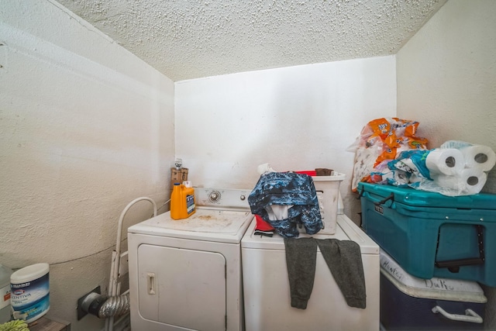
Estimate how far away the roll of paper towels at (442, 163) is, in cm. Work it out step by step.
Opposite edges: (425, 163), (464, 163)
Real span: about 18.0 cm
Span in the image = 464 - 425 = 39 px
Focal length: about 150 px
Depth = focal length * real span / span in the image = 150 * 18.0 / 39 = 69.2 cm
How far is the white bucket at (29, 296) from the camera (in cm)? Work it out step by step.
Opposite edges: (29, 265), (30, 322)
Real span: about 26.0 cm
Span in the image = sqrt((30 - 29)^2 + (322 - 265)^2) = 57 px
Depth = focal length * real span / span in the image = 150 * 26.0 / 57 = 68.4 cm
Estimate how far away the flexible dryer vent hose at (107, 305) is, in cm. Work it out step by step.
Opposite edges: (78, 305), (129, 305)
Real span: about 34.2 cm
Span in the image = 129 - 78 = 51 px
Depth = focal length * real span / span in the image = 150 * 34.2 / 51 = 100.6 cm
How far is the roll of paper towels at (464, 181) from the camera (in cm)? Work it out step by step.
Opposite edges: (434, 181), (486, 181)
Real span: about 23.7 cm
Span in the image = 486 - 434 = 52 px
Depth = focal length * real span / span in the image = 150 * 23.7 / 52 = 68.4 cm
